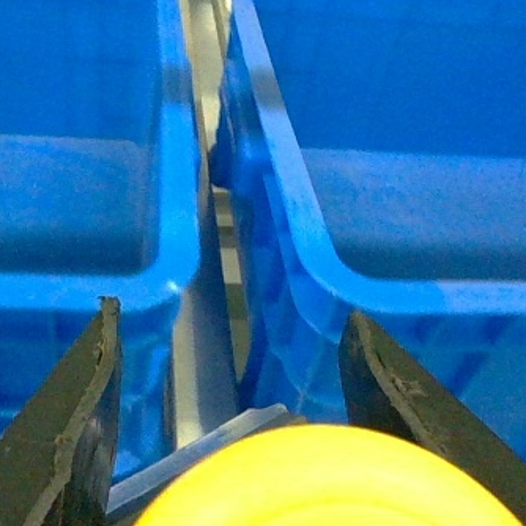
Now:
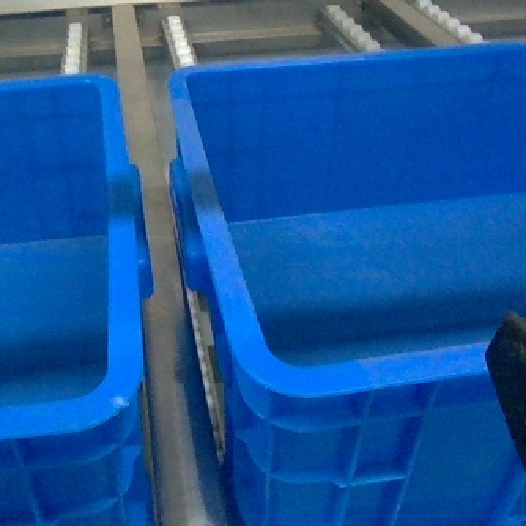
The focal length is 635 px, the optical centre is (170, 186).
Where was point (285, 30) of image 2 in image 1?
out of view
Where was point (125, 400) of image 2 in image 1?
[178, 287]
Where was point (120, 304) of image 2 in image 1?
[174, 190]
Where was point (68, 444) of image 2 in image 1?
hidden
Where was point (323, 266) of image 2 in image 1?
[357, 204]
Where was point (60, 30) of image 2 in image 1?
out of view
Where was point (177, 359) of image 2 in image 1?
[199, 274]
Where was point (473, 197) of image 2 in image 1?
[518, 158]
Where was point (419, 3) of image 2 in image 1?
out of view
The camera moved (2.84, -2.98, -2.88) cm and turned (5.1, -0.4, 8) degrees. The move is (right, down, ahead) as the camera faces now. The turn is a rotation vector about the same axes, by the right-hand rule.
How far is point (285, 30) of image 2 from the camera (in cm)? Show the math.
In image 1: out of view, so can't triangulate
Depth by eye ≈ 112.4 cm
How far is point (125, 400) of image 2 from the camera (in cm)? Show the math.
In image 1: (178, 287)
Lens distortion: small
With the camera's turn undone = (178, 287) rotated by (-5.1, 0.4, -8) degrees = (201, 343)
Shift in x = 201 - 125 = 76 px
Pixels from centre = 201 - 170 = 31 px
Depth = (focal length × move right - pixels from centre × move ahead) / shift = (635 × 2.84 - 31 × (-2.88)) / 76 = (1803.4 - (-89.28)) / 76 = 1892.68 / 76 = 24.9 cm
